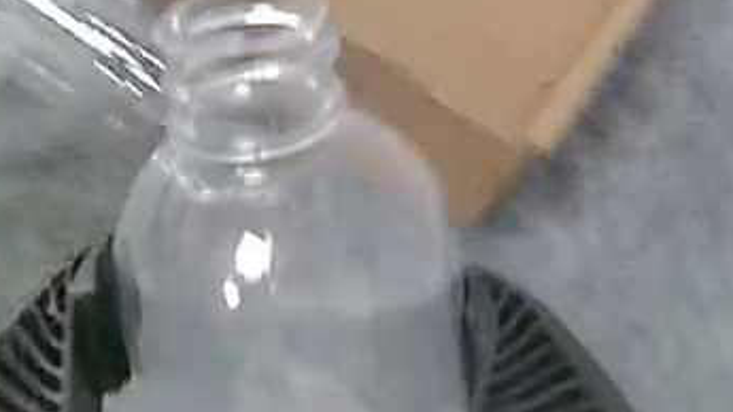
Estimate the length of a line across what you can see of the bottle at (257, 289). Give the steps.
Real size ≈ 4.4 cm
Endpoints: (122, 289), (459, 289)
Apparent size = 459 - 122 = 337 px
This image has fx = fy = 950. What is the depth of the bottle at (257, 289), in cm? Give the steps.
Depth = focal length * real size / apparent size = 950 * 4.4 / 337 = 12.4 cm
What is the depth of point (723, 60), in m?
0.330
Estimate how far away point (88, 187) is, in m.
0.252
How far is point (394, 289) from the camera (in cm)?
12.3
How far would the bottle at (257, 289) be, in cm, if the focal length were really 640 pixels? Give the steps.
Depth = focal length * real size / apparent size = 640 * 4.4 / 337 = 8.4 cm
